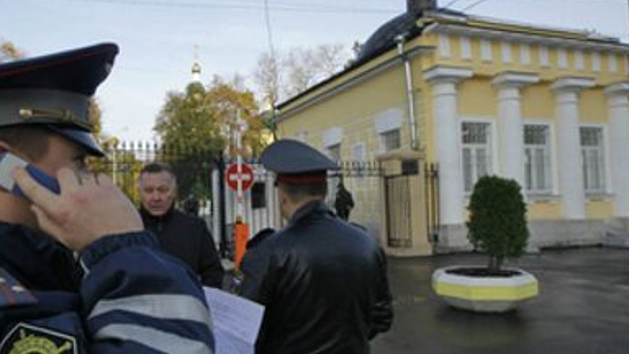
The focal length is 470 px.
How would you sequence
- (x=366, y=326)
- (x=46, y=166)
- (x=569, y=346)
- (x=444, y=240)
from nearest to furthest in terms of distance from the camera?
(x=46, y=166) → (x=366, y=326) → (x=569, y=346) → (x=444, y=240)

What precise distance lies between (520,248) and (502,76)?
340 inches

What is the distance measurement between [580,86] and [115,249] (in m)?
18.5

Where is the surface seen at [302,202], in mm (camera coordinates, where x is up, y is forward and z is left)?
(-137, 2535, 77)

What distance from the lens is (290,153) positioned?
260cm

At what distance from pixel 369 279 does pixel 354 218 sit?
1507 cm

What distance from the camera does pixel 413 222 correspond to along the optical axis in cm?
1446

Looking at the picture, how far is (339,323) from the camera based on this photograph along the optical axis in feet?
7.65

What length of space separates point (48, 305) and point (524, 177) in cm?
1689

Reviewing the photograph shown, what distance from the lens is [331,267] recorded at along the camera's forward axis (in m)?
2.32

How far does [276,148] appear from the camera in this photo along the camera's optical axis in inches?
105

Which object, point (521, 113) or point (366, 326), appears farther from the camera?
point (521, 113)

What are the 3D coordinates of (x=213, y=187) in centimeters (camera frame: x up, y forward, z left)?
(-29, 1218, 268)

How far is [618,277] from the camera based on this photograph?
35.9ft

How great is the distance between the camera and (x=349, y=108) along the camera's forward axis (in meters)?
19.1

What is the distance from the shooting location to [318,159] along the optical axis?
103 inches

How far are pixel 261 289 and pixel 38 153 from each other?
1.41 meters

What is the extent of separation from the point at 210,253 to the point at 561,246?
1480 centimetres

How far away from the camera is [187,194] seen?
1559cm

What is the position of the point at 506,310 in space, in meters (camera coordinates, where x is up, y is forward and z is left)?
(-2.02, 7.64, -2.83)

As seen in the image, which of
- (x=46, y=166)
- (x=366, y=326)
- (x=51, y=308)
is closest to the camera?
(x=51, y=308)

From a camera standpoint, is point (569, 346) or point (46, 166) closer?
point (46, 166)

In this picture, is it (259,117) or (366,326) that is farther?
(259,117)
